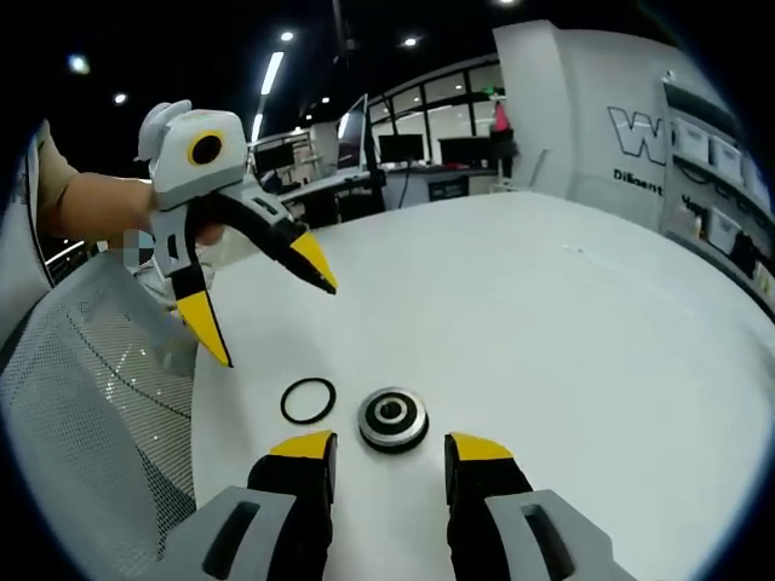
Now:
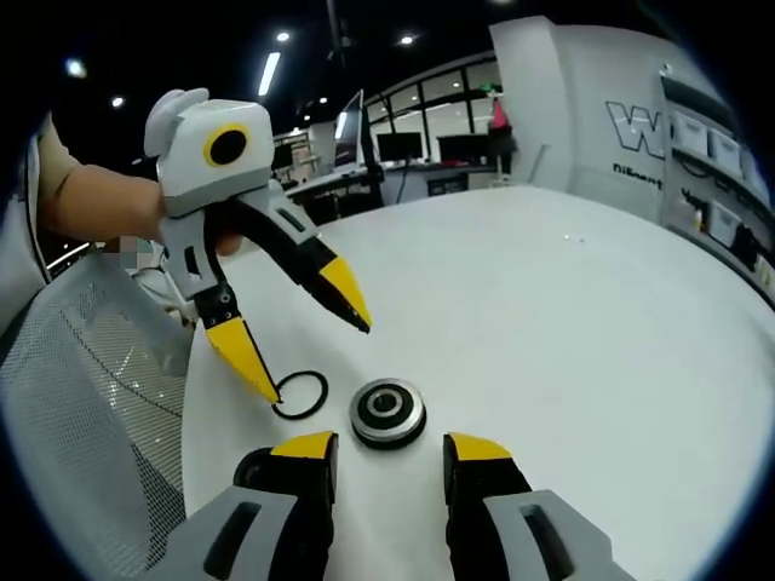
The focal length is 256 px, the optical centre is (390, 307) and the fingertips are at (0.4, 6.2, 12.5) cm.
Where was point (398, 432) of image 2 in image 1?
[402, 438]
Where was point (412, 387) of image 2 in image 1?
[416, 396]
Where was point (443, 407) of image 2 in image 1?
[444, 413]
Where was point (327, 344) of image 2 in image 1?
[331, 347]
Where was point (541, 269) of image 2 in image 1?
[540, 278]
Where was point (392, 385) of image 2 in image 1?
[397, 394]
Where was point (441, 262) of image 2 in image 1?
[442, 270]
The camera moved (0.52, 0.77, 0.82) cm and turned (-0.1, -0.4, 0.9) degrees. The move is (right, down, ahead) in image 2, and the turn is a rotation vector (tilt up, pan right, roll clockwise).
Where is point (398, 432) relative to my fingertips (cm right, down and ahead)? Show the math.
Same point in image 1: (402, 438)
Lens distortion: small
With the camera's turn undone = (402, 438) rotated by (0.1, 0.4, -0.9) degrees = (406, 437)
Disparity in x = 406 - 398 = 8 px, too small to triangulate
Estimated depth ≈ 12.0 cm
Right of the camera ≈ 0.4 cm
Down from the camera ≈ 6.4 cm
From the fingertips = (right, down, depth) - fingertips = (0.4, 6.4, 12.0) - (0.4, 6.2, 12.5) = (0.0, 0.2, -0.5) cm
If I closed now, would that point be between the fingertips? yes
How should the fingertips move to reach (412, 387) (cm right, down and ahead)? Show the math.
Same point in image 1: (416, 396)
Lens distortion: small
With the camera's turn undone = (416, 396) rotated by (0.1, 0.4, -0.9) degrees = (419, 395)
Disparity in y = 395 - 387 = 8 px, too small to triangulate
Estimated depth ≈ 14.3 cm
Right of the camera ≈ 1.3 cm
Down from the camera ≈ 4.7 cm
From the fingertips = (right, down, depth) - fingertips = (1.3, 4.7, 14.3) - (0.4, 6.2, 12.5) = (0.9, -1.5, 1.8) cm
If I closed now, would that point be between the fingertips? no
